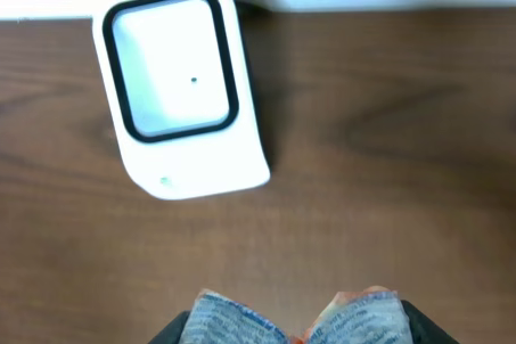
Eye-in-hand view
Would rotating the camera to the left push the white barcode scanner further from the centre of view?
No
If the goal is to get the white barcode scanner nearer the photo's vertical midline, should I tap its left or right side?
Left
